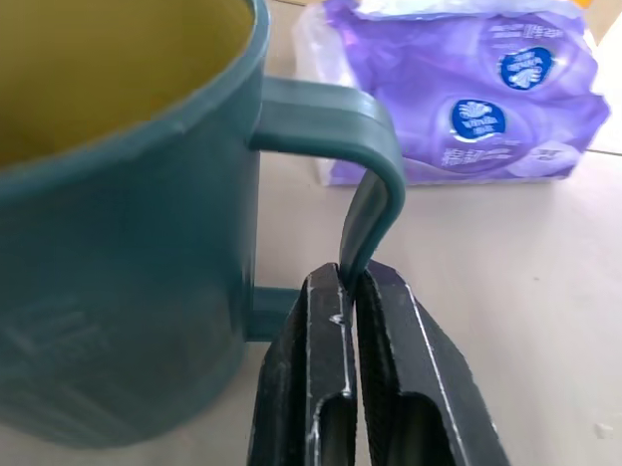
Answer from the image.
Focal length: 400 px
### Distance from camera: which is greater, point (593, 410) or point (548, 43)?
point (548, 43)

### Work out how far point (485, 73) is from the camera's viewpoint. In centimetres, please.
16.0

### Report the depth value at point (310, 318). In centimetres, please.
6.8

